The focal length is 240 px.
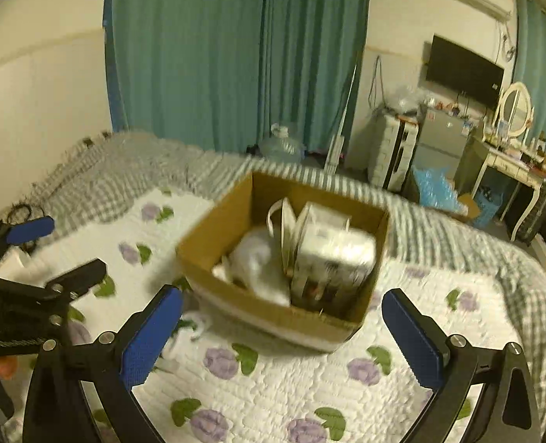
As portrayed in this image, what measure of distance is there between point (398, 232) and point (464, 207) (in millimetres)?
1258

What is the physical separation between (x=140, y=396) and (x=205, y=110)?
1616 millimetres

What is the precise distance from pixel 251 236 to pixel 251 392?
0.201 meters

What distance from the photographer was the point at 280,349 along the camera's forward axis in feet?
0.911

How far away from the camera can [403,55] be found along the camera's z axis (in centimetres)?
139.3

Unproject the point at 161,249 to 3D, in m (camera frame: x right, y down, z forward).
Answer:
(-0.197, 0.050, 0.389)

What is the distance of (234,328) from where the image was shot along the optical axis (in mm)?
300

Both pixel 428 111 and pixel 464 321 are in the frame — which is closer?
pixel 464 321

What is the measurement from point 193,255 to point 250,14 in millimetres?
2071

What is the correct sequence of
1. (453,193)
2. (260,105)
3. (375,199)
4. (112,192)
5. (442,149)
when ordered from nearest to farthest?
1. (112,192)
2. (375,199)
3. (453,193)
4. (442,149)
5. (260,105)

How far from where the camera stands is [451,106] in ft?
4.429

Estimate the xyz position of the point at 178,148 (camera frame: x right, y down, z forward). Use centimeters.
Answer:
(-29.6, -22.6, 68.7)

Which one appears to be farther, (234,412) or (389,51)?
(389,51)

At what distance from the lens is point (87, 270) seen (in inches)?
5.06

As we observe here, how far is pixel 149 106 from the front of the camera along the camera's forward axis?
40.12 inches

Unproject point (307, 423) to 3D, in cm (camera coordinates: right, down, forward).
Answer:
(3.5, 22.6, 19.6)

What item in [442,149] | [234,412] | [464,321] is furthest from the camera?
[442,149]

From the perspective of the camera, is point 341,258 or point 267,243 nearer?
point 341,258

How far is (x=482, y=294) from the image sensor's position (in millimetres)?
291

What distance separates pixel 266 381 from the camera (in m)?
0.239

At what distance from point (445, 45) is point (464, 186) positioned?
3.999ft

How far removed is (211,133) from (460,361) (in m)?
1.788

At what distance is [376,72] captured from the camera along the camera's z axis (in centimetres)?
158.3
